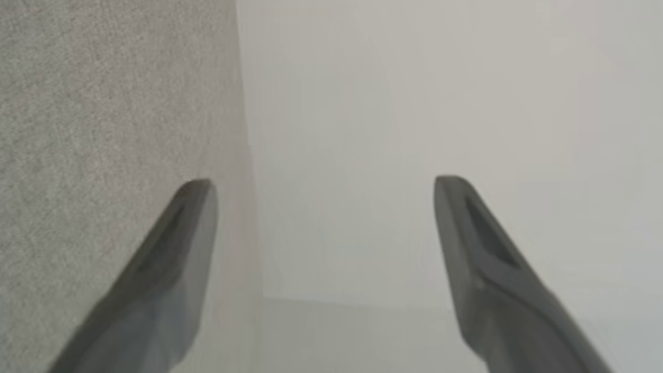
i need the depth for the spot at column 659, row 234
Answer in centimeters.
approximately 66.5 cm
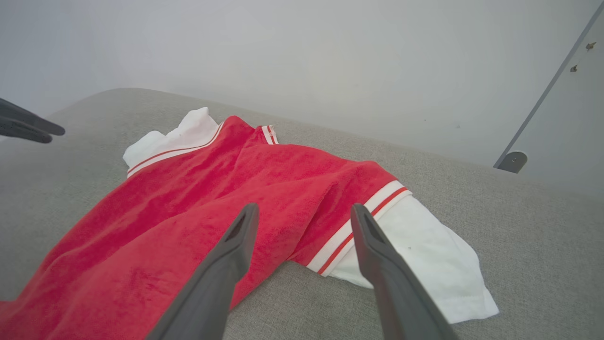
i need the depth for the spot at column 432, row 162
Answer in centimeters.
approximately 31.6 cm
